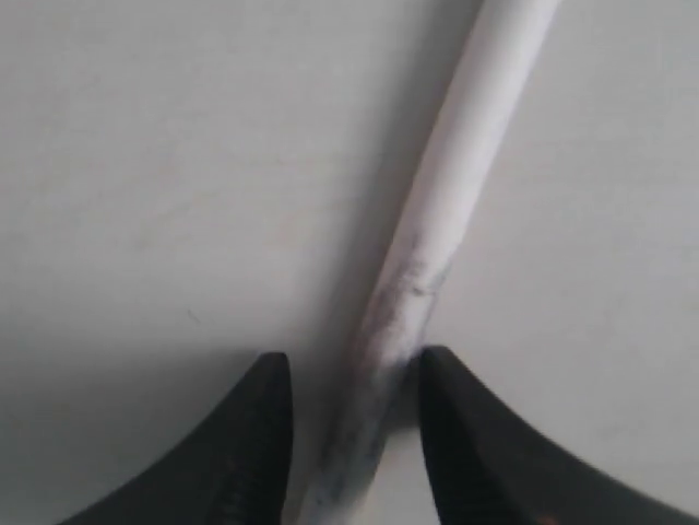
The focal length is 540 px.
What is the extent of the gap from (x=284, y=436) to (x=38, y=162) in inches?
3.02

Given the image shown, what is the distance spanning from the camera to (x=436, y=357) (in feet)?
0.361

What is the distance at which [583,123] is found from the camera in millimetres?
112

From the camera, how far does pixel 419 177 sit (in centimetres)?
11.1

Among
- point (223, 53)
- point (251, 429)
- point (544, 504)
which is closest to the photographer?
point (544, 504)

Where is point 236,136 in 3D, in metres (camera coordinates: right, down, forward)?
(-0.023, -0.022, 0.113)

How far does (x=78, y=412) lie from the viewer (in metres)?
0.123

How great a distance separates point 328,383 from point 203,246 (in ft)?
0.134

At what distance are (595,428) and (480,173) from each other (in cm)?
6.4

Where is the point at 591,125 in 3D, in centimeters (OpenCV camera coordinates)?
(5.0, -2.4, 11.2)

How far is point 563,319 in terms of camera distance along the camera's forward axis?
0.118 m

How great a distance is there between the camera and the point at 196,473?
7.3cm

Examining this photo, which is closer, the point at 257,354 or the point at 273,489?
the point at 273,489

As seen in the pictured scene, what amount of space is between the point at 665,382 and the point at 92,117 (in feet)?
0.445

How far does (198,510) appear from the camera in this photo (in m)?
0.064

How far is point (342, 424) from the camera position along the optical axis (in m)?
0.116

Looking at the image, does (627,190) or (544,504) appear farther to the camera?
(627,190)

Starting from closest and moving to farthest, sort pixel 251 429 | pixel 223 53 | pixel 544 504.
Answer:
pixel 544 504 → pixel 251 429 → pixel 223 53

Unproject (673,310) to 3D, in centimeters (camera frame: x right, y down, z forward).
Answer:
(7.0, 1.5, 11.7)

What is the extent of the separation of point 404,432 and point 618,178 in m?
0.072

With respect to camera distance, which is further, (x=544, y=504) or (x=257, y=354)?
(x=257, y=354)

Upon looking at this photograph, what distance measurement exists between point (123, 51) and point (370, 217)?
61 mm

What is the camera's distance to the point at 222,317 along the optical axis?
0.119 metres
